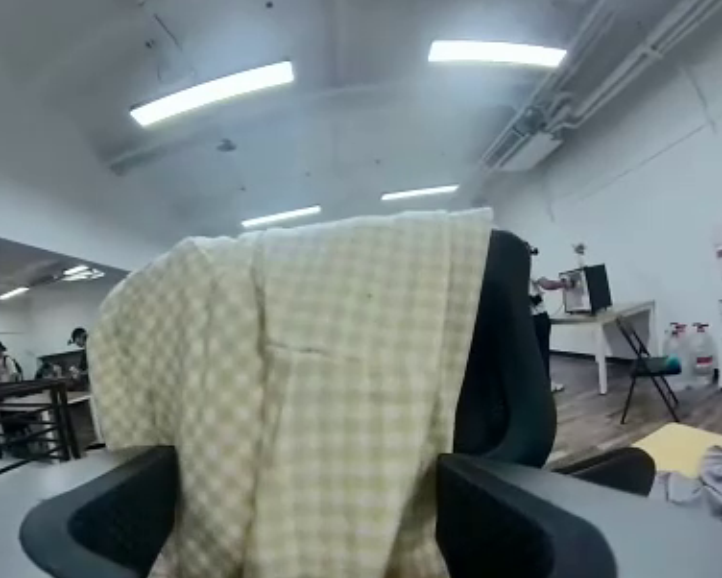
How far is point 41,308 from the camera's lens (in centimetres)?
364.2

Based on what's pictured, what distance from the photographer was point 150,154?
2.951 metres

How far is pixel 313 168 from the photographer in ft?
14.269

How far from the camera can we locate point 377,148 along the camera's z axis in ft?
13.903

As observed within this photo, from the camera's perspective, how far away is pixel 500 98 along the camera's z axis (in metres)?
3.350

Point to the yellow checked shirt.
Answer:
[300, 408]

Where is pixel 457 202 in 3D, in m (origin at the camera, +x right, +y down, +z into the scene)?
(1.989, -1.752, 5.896)

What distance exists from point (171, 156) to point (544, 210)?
17.474 ft

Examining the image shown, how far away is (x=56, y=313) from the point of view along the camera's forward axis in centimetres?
376.0

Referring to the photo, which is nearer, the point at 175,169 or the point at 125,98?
the point at 125,98

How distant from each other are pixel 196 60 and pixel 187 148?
1309 millimetres

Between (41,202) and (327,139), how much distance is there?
3476 mm

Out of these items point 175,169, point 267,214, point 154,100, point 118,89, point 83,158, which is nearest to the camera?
point 154,100

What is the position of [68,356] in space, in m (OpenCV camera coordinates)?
(-5.456, 1.181, 3.663)

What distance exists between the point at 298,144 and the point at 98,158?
2628 mm

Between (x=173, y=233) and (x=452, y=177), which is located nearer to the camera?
(x=173, y=233)

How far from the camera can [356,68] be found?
278.8 centimetres

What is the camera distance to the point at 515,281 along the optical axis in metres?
0.191
